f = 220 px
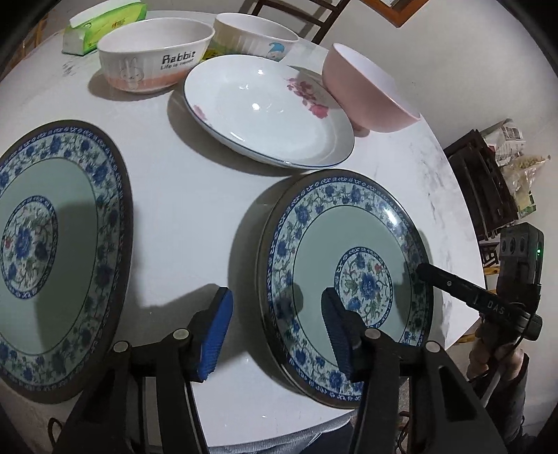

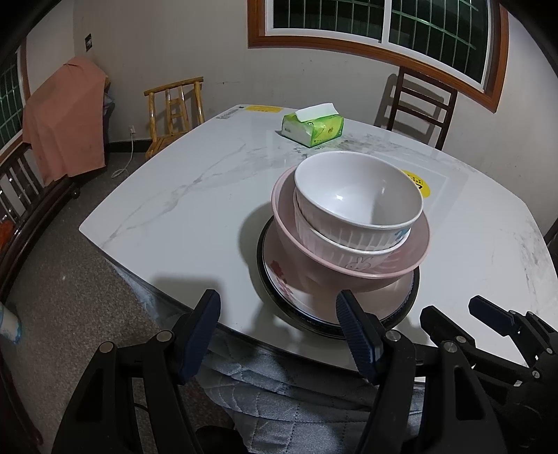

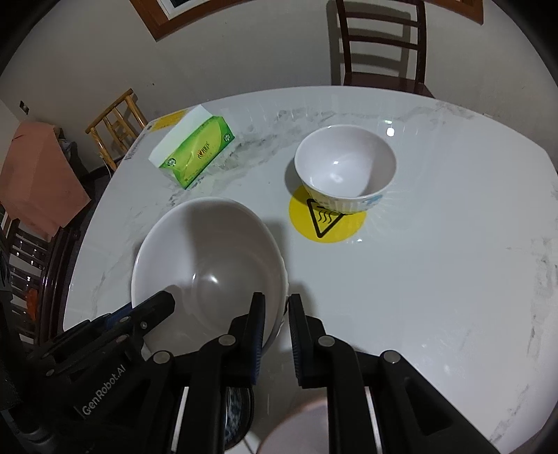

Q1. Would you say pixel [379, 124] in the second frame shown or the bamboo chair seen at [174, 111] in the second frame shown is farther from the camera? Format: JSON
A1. {"answer": "bamboo chair seen at [174, 111] in the second frame shown"}

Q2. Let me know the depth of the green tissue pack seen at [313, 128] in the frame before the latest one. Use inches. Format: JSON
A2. {"answer_in": 16.8}

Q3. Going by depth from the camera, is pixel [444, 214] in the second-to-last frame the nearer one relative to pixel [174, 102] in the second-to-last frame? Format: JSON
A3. {"answer": true}

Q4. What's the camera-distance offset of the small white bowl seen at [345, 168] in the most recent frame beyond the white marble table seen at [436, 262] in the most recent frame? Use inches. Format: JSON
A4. {"answer_in": 2.8}

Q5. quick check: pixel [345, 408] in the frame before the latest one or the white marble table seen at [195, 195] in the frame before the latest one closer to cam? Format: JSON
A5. {"answer": "pixel [345, 408] in the frame before the latest one"}

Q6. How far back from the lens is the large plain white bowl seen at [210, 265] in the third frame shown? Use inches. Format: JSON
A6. {"answer_in": 6.8}

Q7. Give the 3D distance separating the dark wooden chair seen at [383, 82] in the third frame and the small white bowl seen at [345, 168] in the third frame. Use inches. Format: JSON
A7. {"answer_in": 28.0}

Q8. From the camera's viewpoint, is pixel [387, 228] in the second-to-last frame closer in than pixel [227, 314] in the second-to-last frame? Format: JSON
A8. {"answer": true}

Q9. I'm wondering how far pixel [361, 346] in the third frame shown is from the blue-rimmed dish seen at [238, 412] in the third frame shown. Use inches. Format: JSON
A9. {"answer_in": 5.8}

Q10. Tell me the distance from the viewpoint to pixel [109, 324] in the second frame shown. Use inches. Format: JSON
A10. {"answer_in": 27.8}

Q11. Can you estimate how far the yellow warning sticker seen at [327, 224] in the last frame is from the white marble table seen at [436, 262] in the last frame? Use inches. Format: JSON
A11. {"answer_in": 5.6}

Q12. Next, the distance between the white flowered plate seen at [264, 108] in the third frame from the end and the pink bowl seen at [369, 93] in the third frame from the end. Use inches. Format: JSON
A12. {"answer_in": 4.5}

